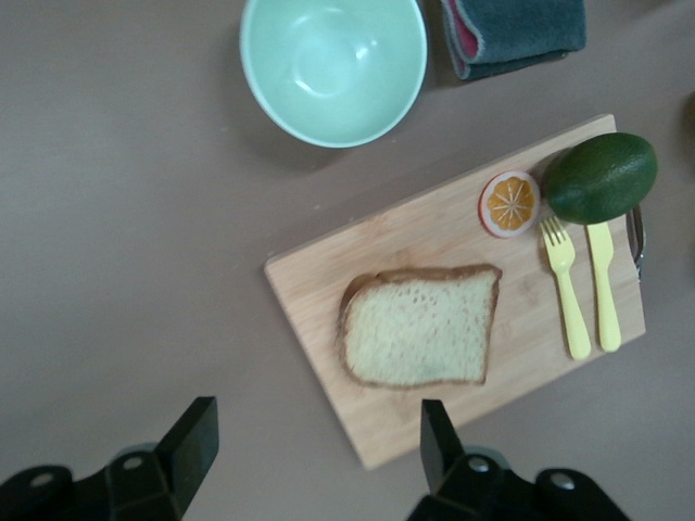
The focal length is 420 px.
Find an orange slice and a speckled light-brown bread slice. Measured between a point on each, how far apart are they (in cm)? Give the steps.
Orange slice: pixel (510, 200), depth ≈ 36.1 cm
Speckled light-brown bread slice: pixel (414, 325), depth ≈ 36.7 cm
Offset in the image plane ≈ 13.6 cm
Depth offset = 36.7 - 36.1 = 0.6 cm
Straight-line distance = √(offset in the image plane² + depth offset²) = √(13.6² + 0.6²) = 13.6 cm
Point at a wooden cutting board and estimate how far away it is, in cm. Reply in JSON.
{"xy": [432, 228], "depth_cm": 36.1}
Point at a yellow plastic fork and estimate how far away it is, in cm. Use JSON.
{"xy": [558, 244], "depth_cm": 37.8}
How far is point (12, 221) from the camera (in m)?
0.308
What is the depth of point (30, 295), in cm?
32.5
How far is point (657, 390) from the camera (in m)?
0.488
